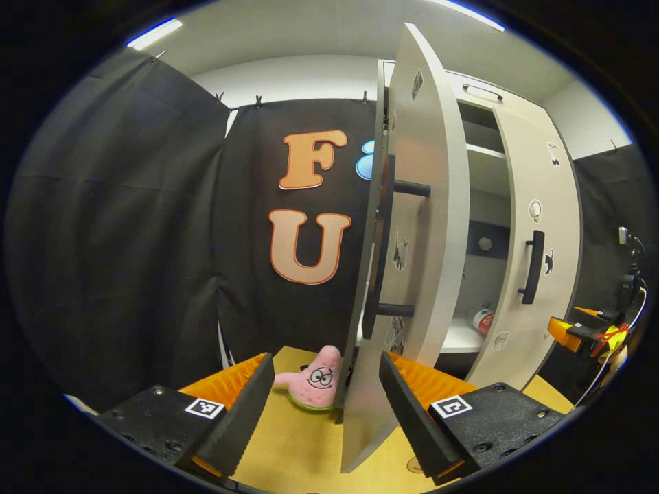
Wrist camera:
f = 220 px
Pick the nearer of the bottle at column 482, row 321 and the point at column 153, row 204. the bottle at column 482, row 321
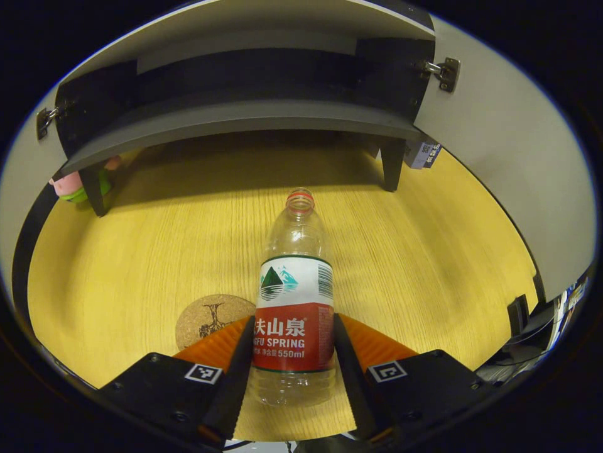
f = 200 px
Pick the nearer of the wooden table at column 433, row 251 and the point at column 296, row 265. the point at column 296, row 265
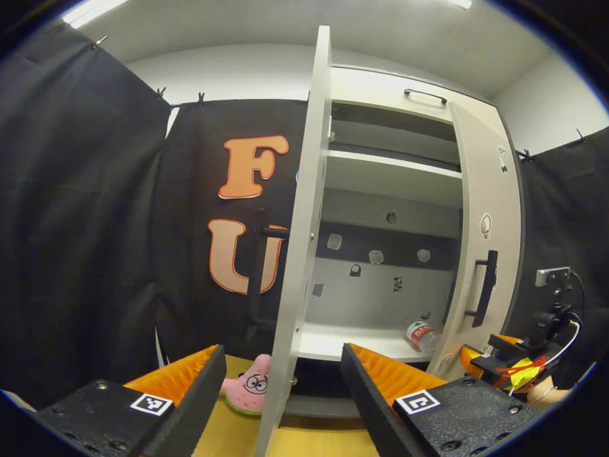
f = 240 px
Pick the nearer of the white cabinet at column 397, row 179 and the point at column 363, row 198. the white cabinet at column 397, row 179
